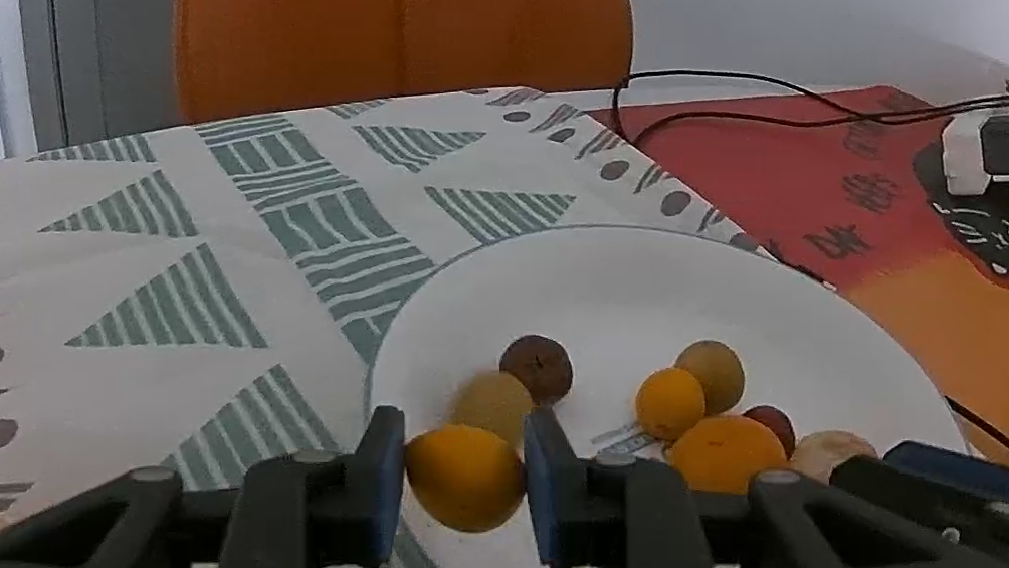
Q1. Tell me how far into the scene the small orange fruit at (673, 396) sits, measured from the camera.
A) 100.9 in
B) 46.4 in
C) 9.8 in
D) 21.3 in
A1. C

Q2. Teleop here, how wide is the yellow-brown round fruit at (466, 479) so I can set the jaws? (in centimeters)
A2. 1.9 cm

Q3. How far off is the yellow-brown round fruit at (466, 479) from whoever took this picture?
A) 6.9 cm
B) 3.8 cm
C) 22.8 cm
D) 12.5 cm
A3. D

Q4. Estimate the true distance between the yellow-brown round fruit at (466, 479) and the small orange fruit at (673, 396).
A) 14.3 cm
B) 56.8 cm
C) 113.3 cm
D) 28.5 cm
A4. A

